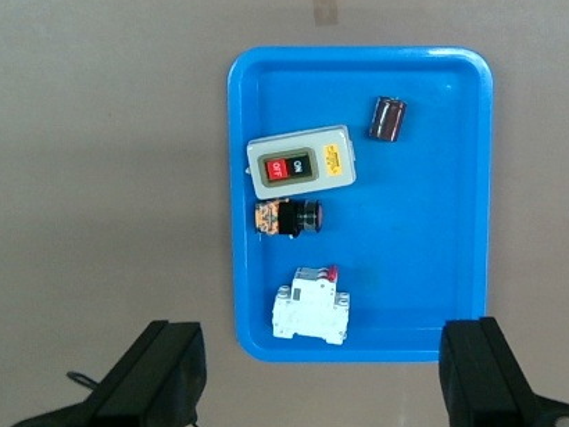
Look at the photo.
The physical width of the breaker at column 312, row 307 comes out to 78 millimetres.
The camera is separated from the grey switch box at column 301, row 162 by 514 millimetres.
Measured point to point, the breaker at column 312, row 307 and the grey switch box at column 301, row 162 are 156 millimetres apart.
